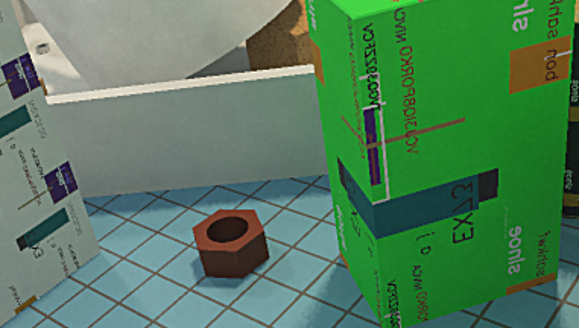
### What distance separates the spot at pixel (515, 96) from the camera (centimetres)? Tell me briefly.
Maybe 31.1 centimeters.

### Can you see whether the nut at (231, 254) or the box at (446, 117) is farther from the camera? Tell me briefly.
I'd go with the nut.

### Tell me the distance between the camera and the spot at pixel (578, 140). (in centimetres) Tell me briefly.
38.2 centimeters, roughly.

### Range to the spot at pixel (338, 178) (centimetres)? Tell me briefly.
Maybe 36.5 centimeters.

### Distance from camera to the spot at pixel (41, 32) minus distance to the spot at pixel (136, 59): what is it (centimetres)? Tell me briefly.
The gap is 31.0 centimeters.

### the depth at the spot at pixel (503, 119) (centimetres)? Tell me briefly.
The spot at pixel (503, 119) sits about 31.5 centimeters away.

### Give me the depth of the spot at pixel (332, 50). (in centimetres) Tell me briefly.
Its depth is about 31.2 centimeters.

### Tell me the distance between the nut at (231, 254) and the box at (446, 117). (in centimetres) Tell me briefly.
Roughly 15.1 centimeters in a straight line.

